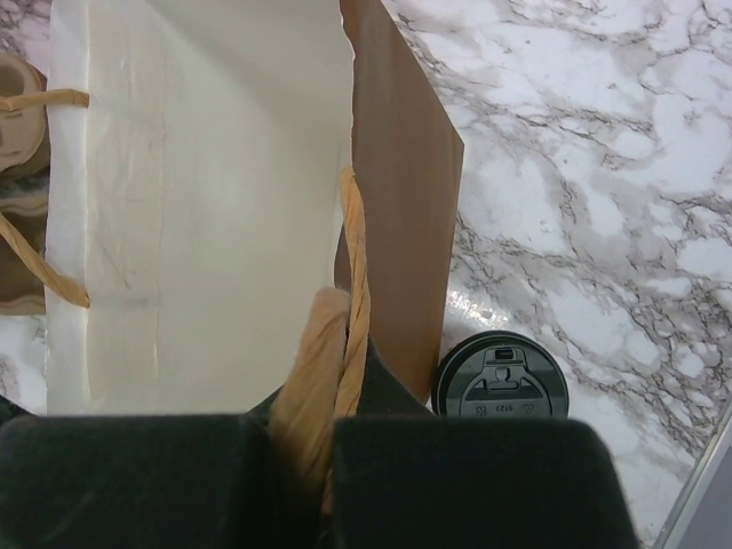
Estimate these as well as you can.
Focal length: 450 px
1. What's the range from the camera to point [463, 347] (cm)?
30.2 centimeters
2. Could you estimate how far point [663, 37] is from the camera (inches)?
16.5 inches
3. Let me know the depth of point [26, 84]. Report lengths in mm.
380 millimeters
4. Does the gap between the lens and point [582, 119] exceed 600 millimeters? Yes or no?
no
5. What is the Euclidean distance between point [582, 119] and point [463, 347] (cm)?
26.6 centimeters
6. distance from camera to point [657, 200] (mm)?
412 millimeters
